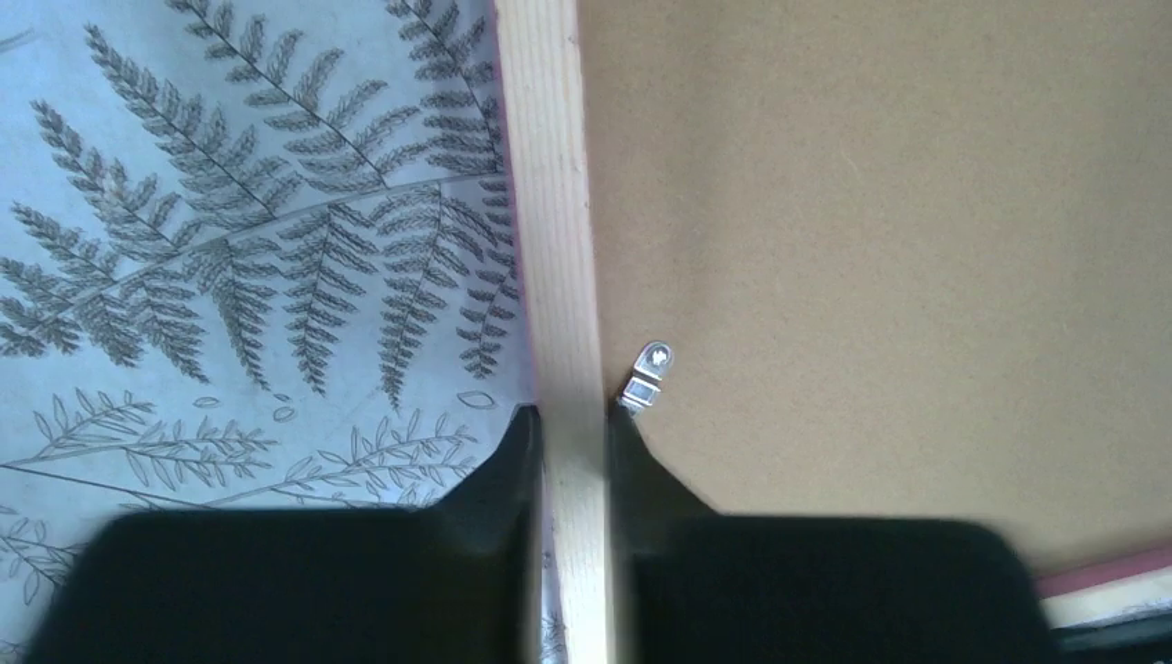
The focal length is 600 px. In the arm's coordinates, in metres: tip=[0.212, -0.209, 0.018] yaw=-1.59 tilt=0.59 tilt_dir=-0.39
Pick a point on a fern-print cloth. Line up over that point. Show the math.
Fern-print cloth: pixel (266, 353)
Where the gripper would land: (573, 401)
Gap right in the picture ≈ -0.073 m
Gap up in the picture ≈ 0.018 m
Picture right, in the arm's axes = (cos(yaw), sin(yaw)) = (cos(-1.59), sin(-1.59)) = (-0.019, -1.000)
Picture up, in the arm's axes = (-sin(yaw), cos(yaw)) = (1.000, -0.019)
Move = gap right × picture right + gap up × picture up = -0.073 × (-0.019, -1.000) + 0.018 × (1.000, -0.019) = (0.019, 0.073) m
Goal = tip + move = (0.212, -0.209) + (0.019, 0.073) = (0.231, -0.136) m
Distance to move = √(0.019² + 0.073²) = 0.075 m
Lined up to begin with (within 0.02 m)? 0.075 ≥ 0.02, so no
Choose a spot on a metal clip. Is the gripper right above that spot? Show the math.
Metal clip: pixel (657, 356)
Where the gripper would land: (573, 401)
Gap right in the picture ≈ 0.022 m
Gap up in the picture ≈ 0.011 m
Picture right, in the arm's axes = (cos(yaw), sin(yaw)) = (cos(-1.59), sin(-1.59)) = (-0.019, -1.000)
Picture up, in the arm's axes = (-sin(yaw), cos(yaw)) = (1.000, -0.019)
Move = gap right × picture right + gap up × picture up = 0.022 × (-0.019, -1.000) + 0.011 × (1.000, -0.019) = (0.011, -0.022) m
Goal = tip + move = (0.212, -0.209) + (0.011, -0.022) = (0.223, -0.231) m
Distance to move = √(0.011² + (-0.022)²) = 0.025 m
Lined up (within 0.02 m)? 0.025 ≥ 0.02, so no
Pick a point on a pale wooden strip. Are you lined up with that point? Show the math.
Pale wooden strip: pixel (563, 227)
Where the gripper would land: (573, 401)
Gap right in the picture ≈ -0.006 m
Gap up in the picture ≈ 0.047 m
Picture right, in the arm's axes = (cos(yaw), sin(yaw)) = (cos(-1.59), sin(-1.59)) = (-0.019, -1.000)
Picture up, in the arm's axes = (-sin(yaw), cos(yaw)) = (1.000, -0.019)
Move = gap right × picture right + gap up × picture up = -0.006 × (-0.019, -1.000) + 0.047 × (1.000, -0.019) = (0.047, 0.005) m
Goal = tip + move = (0.212, -0.209) + (0.047, 0.005) = (0.259, -0.204) m
Distance to move = √(0.047² + 0.005²) = 0.047 m
Lined up (within 0.02 m)? 0.047 ≥ 0.02, so no
